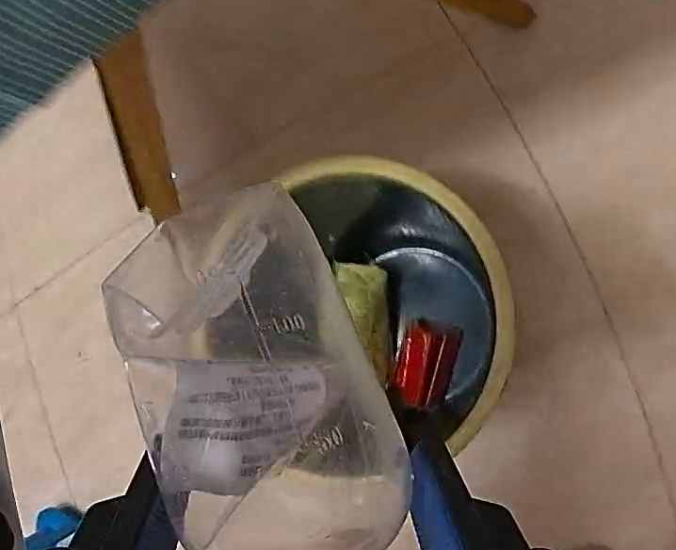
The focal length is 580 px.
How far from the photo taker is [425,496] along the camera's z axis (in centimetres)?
10.6

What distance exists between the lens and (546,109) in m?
0.701

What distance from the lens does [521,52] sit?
717mm

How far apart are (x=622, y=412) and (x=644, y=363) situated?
0.066 meters

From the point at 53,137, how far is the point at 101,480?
0.684 m

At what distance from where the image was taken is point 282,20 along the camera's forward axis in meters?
0.881

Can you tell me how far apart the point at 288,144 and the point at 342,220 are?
0.317m

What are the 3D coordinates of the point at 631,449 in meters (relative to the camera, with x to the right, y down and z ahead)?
(0.370, 0.211, 0.630)

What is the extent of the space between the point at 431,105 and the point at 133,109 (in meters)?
0.418

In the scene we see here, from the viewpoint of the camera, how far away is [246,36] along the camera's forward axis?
900mm

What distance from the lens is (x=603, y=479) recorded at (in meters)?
0.636

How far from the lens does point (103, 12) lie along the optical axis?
7.51 inches

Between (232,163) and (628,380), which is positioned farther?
(232,163)

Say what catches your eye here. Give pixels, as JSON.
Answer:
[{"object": "clear bottle", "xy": [261, 410]}]

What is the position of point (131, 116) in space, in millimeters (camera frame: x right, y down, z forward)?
(-209, -166, 550)

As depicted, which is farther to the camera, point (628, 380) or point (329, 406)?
point (628, 380)

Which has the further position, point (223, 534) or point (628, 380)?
point (628, 380)

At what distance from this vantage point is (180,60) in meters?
0.940
